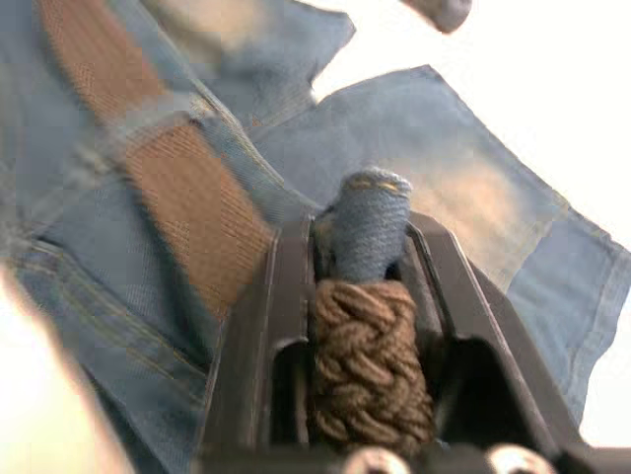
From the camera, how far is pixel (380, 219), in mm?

Around 70 mm

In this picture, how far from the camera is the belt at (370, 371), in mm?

Around 57 mm

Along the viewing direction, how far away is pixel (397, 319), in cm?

Around 6.0 cm

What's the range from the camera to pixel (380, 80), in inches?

Around 11.0 in

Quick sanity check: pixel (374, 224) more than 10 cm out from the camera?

No

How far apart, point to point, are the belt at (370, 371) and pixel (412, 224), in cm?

Around 3.1 cm

